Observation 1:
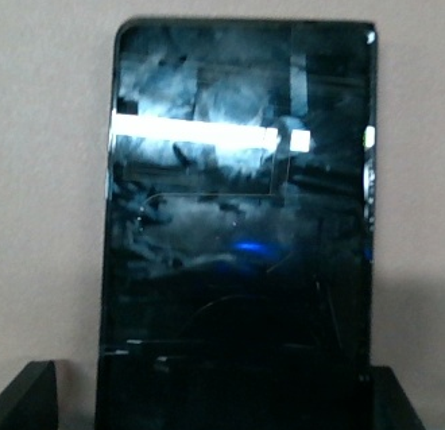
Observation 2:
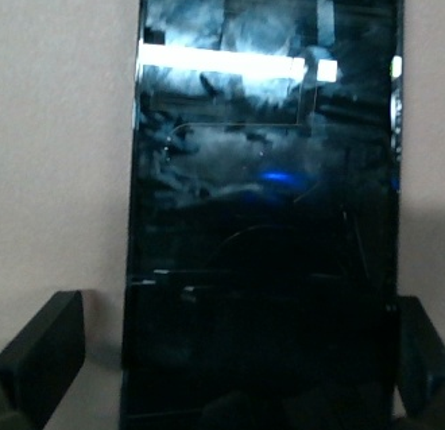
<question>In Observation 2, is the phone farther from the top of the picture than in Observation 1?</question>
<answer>no</answer>
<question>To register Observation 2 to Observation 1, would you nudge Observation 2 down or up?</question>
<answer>down</answer>
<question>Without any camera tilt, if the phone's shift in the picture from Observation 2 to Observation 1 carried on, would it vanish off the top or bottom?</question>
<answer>bottom</answer>
